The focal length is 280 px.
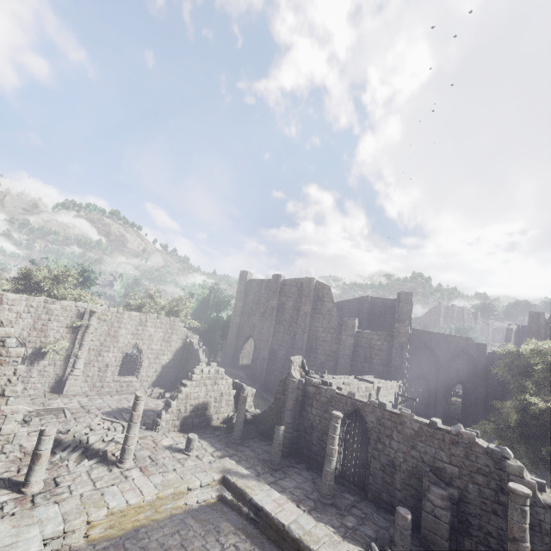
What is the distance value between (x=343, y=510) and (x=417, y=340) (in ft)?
85.6

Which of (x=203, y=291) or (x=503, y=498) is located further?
(x=203, y=291)

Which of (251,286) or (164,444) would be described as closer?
(164,444)

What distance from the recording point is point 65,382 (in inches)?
827

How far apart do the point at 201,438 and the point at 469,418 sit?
30.1 meters

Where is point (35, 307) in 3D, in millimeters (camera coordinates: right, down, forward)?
(-17556, 2364, 20172)

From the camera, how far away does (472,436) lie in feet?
39.8

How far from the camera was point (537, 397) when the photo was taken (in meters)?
16.3

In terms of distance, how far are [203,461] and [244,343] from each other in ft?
63.6

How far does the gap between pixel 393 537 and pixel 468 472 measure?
4236 millimetres

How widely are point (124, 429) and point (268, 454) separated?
861cm

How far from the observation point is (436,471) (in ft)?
41.5

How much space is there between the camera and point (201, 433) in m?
18.4

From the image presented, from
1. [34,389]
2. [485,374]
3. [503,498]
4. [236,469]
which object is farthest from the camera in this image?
[485,374]

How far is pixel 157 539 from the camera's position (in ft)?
32.0

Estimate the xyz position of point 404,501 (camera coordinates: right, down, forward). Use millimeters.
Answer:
(6139, 10779, 13141)

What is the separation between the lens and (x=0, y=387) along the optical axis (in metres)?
12.0

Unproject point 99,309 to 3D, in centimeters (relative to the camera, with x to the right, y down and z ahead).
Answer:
(-1475, 285, 2308)

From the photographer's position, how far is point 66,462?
12742 millimetres

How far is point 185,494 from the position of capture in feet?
39.3

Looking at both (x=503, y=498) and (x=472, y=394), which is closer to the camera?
(x=503, y=498)

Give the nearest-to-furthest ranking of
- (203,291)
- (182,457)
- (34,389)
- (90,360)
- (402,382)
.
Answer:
1. (182,457)
2. (34,389)
3. (90,360)
4. (402,382)
5. (203,291)

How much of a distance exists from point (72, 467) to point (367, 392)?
59.0 ft
